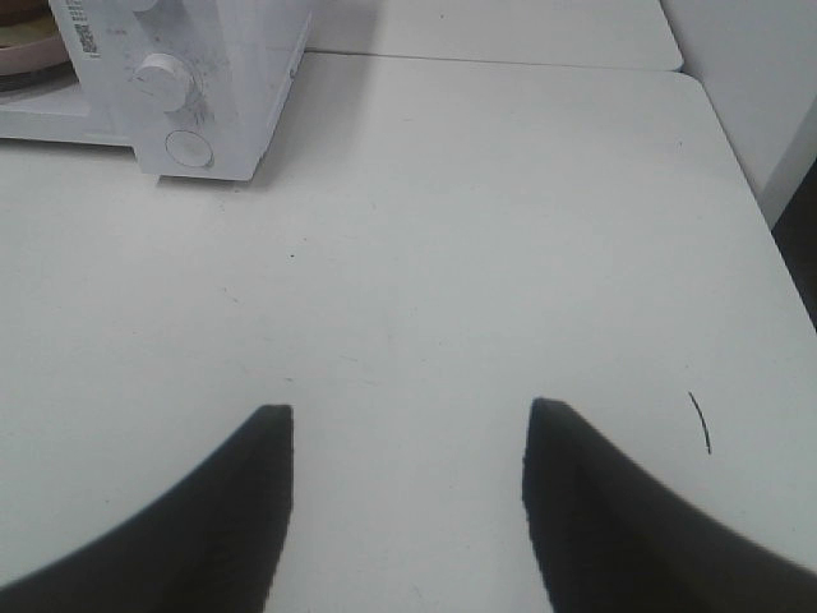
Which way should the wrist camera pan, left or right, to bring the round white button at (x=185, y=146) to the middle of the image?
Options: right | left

left

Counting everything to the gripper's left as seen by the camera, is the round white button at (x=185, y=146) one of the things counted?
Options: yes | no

yes

